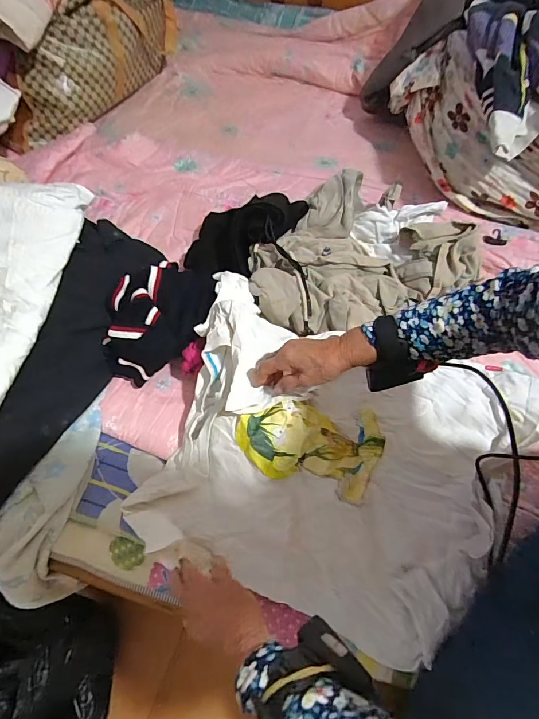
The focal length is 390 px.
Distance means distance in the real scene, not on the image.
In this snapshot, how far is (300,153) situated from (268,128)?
180 mm

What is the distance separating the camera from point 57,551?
57.6 centimetres

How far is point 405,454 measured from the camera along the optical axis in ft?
1.88

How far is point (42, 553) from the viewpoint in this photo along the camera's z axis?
571 millimetres

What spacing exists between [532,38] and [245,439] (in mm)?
770

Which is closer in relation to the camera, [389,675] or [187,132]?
[389,675]

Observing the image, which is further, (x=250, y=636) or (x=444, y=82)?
(x=444, y=82)

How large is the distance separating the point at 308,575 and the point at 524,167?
0.79 meters

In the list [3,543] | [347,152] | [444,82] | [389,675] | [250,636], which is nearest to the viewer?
[250,636]

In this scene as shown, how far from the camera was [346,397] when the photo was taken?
0.61 meters

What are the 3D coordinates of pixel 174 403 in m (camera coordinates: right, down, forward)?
(-0.168, 0.078, 0.682)

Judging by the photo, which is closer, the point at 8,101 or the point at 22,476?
the point at 22,476

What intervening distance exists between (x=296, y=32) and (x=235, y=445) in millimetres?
1341

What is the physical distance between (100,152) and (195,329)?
26.66 inches

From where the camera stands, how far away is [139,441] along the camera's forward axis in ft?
2.10

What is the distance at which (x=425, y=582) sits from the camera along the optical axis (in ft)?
1.59

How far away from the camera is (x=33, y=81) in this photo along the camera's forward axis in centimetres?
96.0

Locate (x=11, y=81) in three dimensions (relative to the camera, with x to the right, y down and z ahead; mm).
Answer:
(-636, -685, 955)

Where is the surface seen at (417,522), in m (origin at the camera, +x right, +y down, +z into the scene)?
(0.200, 0.220, 0.524)

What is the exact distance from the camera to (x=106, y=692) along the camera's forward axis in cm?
80.5

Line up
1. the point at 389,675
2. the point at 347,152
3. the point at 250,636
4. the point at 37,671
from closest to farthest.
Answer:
the point at 250,636 < the point at 389,675 < the point at 37,671 < the point at 347,152

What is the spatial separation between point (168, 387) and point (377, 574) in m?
0.44

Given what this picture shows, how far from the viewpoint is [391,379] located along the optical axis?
1.633 ft
